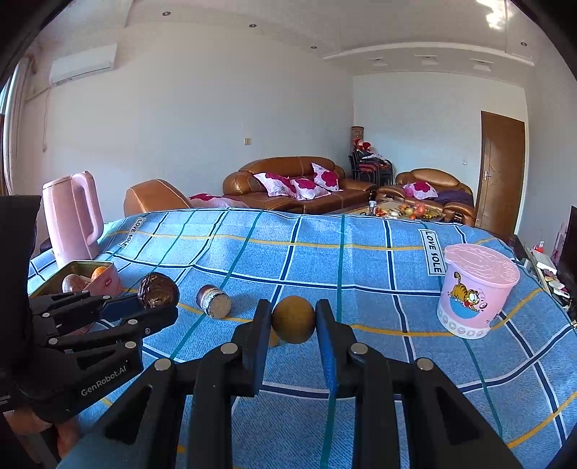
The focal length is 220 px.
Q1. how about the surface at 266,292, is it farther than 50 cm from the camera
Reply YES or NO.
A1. NO

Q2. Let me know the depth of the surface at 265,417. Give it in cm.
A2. Approx. 12.9 cm

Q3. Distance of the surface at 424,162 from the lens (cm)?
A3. Approx. 317.2 cm

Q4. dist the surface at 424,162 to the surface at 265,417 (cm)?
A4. Approx. 419.7 cm

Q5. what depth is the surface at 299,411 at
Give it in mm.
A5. Approx. 135 mm

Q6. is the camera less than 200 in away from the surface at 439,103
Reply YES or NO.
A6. YES

